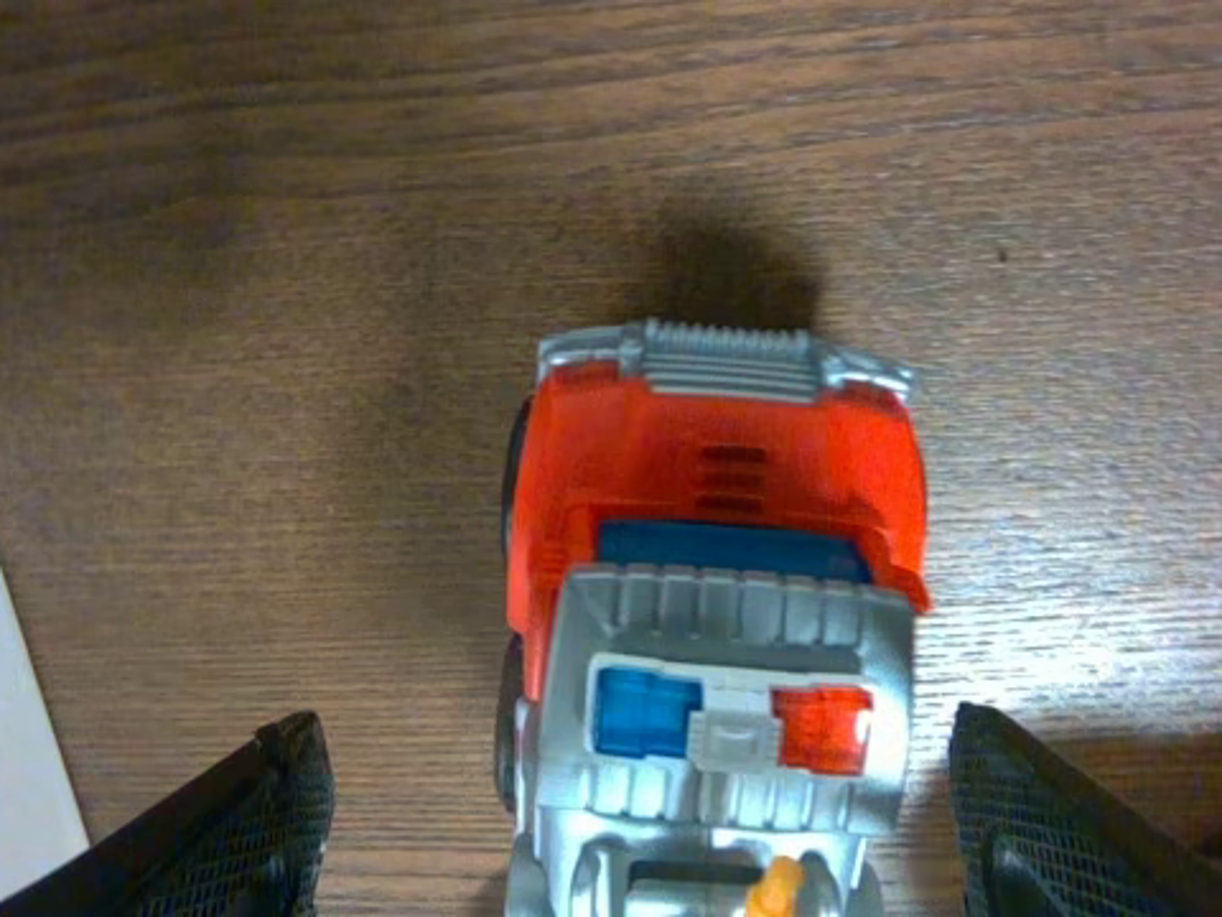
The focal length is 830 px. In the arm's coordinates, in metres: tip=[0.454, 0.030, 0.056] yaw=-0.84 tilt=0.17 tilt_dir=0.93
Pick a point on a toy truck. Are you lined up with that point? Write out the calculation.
Toy truck: at (716, 597)
Going straight down, the gripper lands at: (614, 759)
Gap right in the picture: about 0.011 m
Gap up in the picture: about 0.021 m
Picture right, in the arm's axes = (cos(yaw), sin(yaw)) = (cos(-0.84), sin(-0.84)) = (0.667, -0.745)
Picture up, in the arm's axes = (-sin(yaw), cos(yaw)) = (0.745, 0.667)
Move = gap right * picture right + gap up * picture up = 0.011 * (0.667, -0.745) + 0.021 * (0.745, 0.667) = (0.023, 0.006) m
Goal = tip + move = (0.454, 0.030) + (0.023, 0.006) = (0.477, 0.036) m
Length of the move = sqrt(0.023^2 + 0.006^2) = 0.024 m
Lined up (within 0.02 m)? 0.024 >= 0.02, so no
